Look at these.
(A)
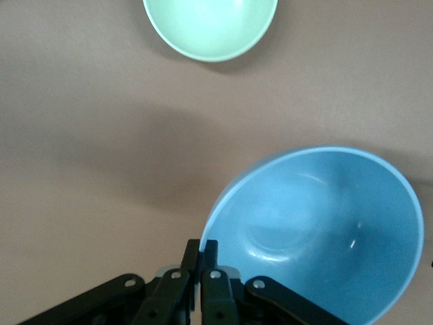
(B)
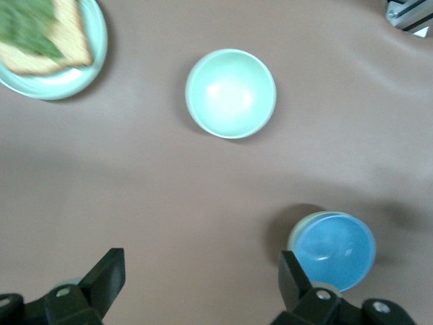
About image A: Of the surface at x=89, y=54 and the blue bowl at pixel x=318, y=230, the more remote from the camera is the surface at x=89, y=54.
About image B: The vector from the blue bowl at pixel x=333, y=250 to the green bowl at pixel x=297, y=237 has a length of 9.2 centimetres.
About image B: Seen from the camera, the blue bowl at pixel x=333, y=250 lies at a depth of 46.2 centimetres.
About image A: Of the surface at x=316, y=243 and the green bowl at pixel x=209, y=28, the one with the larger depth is the green bowl at pixel x=209, y=28.
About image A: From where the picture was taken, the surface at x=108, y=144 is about 34.5 centimetres away.
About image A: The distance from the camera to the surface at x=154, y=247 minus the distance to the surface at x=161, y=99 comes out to 5.3 centimetres.
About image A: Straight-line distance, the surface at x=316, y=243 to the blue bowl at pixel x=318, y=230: 1.1 centimetres.
